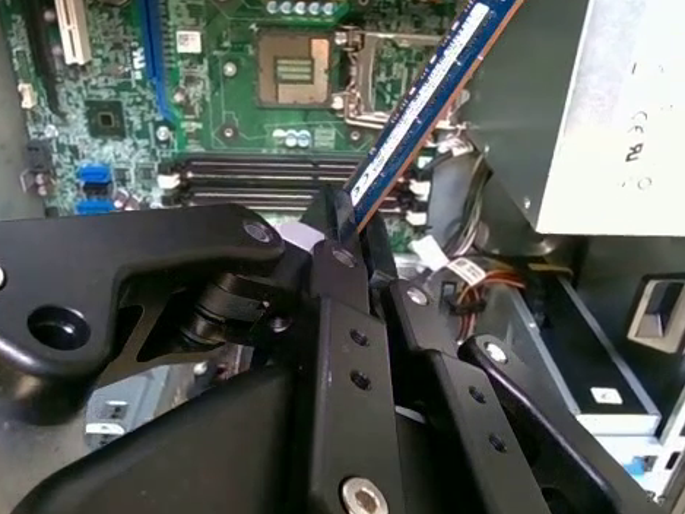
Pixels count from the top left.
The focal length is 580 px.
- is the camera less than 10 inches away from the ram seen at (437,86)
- yes
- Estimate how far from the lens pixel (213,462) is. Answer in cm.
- ~6.7 centimetres
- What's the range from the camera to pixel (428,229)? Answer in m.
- ~0.372 metres
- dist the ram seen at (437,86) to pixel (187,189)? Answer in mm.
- ~235 millimetres
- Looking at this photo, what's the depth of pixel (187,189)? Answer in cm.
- ~34.6 centimetres
